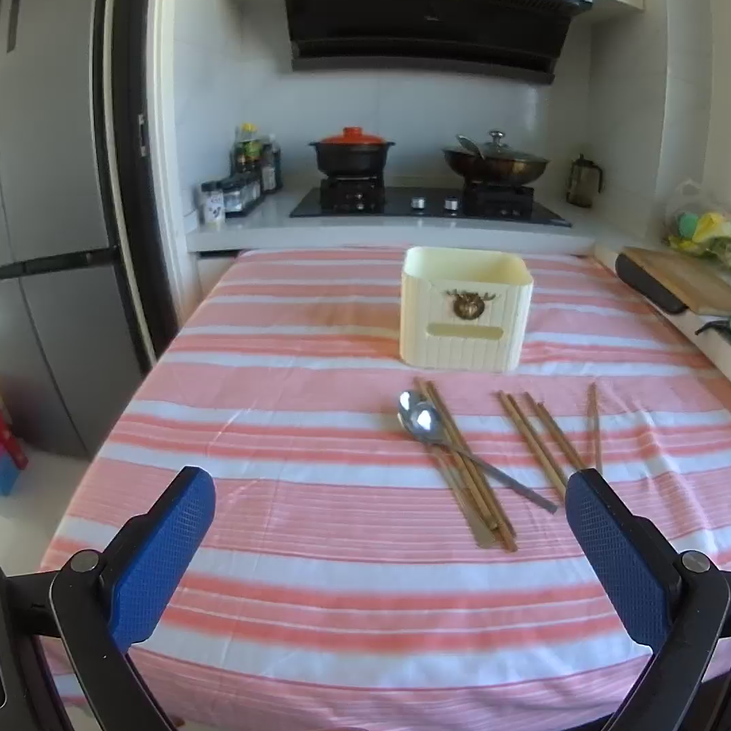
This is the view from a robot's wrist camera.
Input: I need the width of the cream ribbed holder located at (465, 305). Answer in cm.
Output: The true width of the cream ribbed holder located at (465, 305) is 16 cm.
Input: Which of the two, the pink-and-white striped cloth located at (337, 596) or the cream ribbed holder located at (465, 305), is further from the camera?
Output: Of the pink-and-white striped cloth located at (337, 596) and the cream ribbed holder located at (465, 305), the one with the larger depth is the cream ribbed holder.
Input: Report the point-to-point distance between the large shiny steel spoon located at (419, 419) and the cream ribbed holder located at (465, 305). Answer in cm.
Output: The distance of the large shiny steel spoon located at (419, 419) from the cream ribbed holder located at (465, 305) is about 15 cm.
